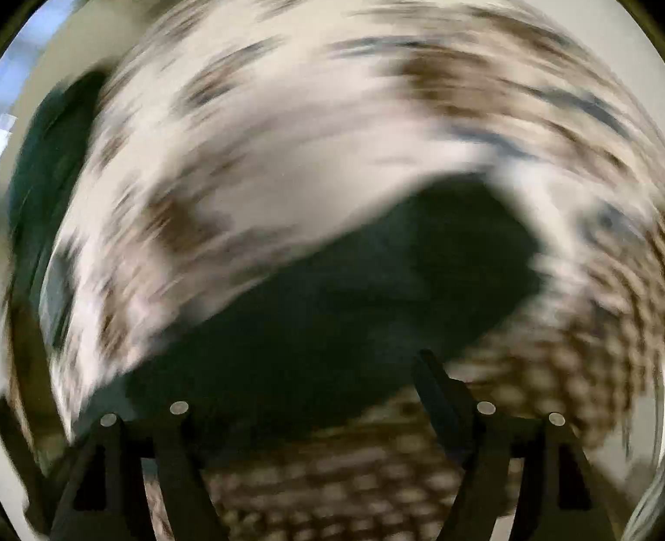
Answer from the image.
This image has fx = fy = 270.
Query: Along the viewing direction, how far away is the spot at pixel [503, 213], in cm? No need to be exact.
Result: Depth: 19 centimetres.
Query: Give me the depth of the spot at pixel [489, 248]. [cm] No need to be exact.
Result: Around 19 centimetres.
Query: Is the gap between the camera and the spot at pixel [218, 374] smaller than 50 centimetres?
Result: Yes.
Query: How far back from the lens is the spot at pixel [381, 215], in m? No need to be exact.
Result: Depth: 0.22 metres.
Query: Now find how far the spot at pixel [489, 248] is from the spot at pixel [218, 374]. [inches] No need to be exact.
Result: roughly 11 inches
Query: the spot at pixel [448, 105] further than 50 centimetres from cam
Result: No.
